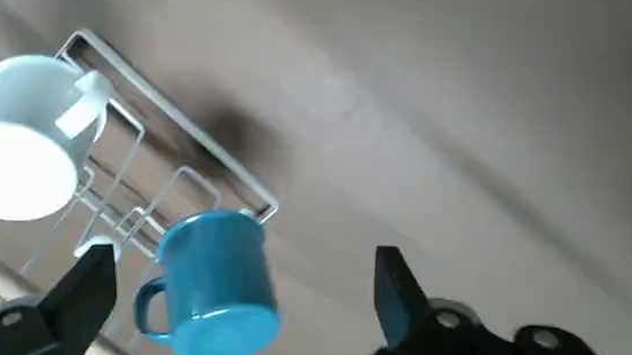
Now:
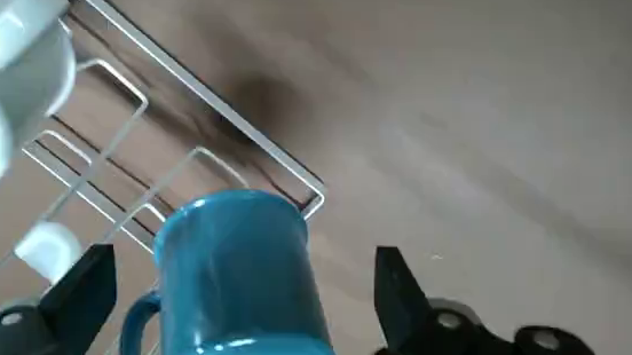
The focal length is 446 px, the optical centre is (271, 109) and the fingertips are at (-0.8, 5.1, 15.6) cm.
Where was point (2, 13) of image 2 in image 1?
[77, 101]
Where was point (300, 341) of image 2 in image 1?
[259, 309]
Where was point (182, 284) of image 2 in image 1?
[180, 274]
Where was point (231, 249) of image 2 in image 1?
[214, 250]
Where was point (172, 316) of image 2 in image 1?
[174, 295]
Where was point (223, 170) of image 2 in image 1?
[202, 185]
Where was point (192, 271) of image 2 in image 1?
[187, 266]
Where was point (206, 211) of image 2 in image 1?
[195, 225]
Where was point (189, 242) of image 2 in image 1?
[183, 246]
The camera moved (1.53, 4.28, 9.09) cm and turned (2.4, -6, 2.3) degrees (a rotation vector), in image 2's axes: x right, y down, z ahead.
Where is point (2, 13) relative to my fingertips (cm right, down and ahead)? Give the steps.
Same point in image 1: (77, 101)
Lens distortion: small
Without the rotation = (77, 101) rotated by (-2.4, 6, -2.3) degrees = (130, 126)
Disparity in x = 130 − 2 = 128 px
Pixels from centre = 130 − 271 = -141 px
Depth = (focal length × move right − pixels from centre × move ahead) / disparity = (446 × 1.53 − (-141) × 9.09) / 128 = (682.38 − (-1281.69)) / 128 = 1964.07 / 128 = 15.3 cm
Right of the camera = (x − centre x) × depth / focal length = (2 − 271) × 15.3 / 446 = -9.2 cm
Down from the camera = (y − centre y) × depth / focal length = (13 − 109) × 15.3 / 446 = -3.3 cm
Offset = (right, down, depth) − fingertips = (-9.2, -3.3, 15.3) − (-0.8, 5.1, 15.6) = (-8.4, -8.4, -0.3) cm
Between the fingers? no
